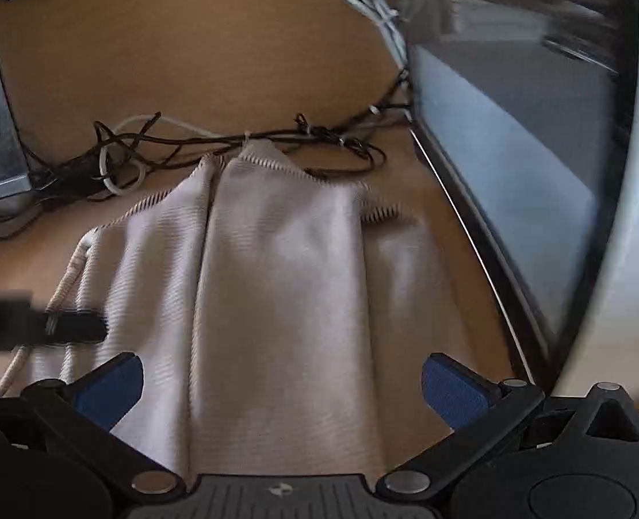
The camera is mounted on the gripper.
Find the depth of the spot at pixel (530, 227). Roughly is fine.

around 20 cm

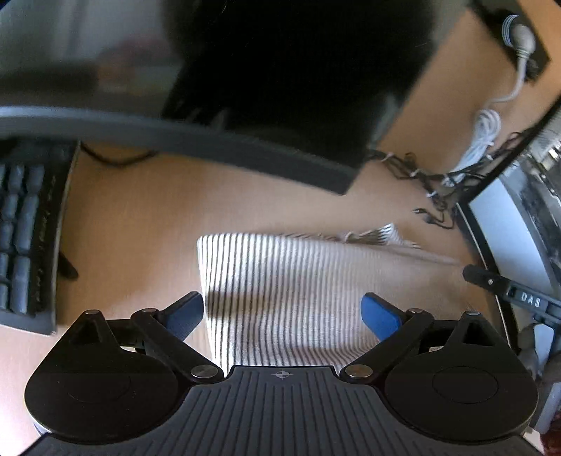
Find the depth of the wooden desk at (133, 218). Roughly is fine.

around 19 cm

